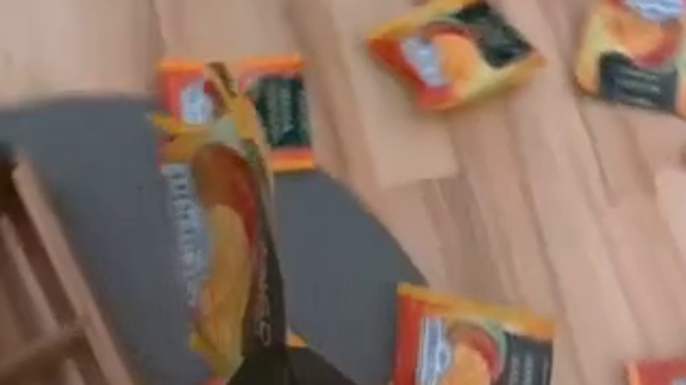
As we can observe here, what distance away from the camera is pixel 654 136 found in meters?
0.397

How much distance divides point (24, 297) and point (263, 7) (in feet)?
0.654

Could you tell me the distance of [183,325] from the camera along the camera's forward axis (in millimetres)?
317

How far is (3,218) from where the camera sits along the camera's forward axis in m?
0.311

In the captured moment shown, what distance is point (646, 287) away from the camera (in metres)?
0.367

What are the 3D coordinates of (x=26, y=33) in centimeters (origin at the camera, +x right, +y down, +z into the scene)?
(-17.0, -8.6, 35.9)

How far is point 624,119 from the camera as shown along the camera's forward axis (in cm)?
39.8

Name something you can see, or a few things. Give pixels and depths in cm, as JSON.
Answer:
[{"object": "orange-red square paper tea sachet", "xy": [226, 246], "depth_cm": 14.4}]

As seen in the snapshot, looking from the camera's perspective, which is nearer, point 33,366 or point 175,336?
point 33,366

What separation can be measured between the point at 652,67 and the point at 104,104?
0.948ft

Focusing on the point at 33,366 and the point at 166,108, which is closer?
the point at 33,366

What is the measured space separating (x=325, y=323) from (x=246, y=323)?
0.192 m

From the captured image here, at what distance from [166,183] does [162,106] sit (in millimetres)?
43

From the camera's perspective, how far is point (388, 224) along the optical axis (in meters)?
0.356

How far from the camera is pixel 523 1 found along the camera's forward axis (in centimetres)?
41.4

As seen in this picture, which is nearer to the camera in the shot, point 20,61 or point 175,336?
point 175,336

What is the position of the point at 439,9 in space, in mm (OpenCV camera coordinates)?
(49, -97, 399)

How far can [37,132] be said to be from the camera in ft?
1.112
